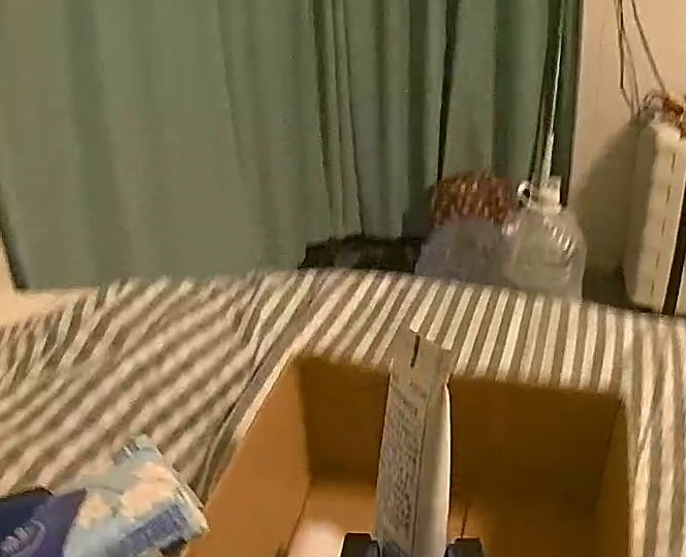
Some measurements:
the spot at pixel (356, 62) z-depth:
2.34 m.
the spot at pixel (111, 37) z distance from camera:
1.20 m.
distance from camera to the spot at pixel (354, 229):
2.58 m.
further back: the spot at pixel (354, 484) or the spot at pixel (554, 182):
The spot at pixel (554, 182).
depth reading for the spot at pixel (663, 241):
1.79 m.
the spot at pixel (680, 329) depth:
0.57 m.
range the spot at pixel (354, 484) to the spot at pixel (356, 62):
2.12 m.
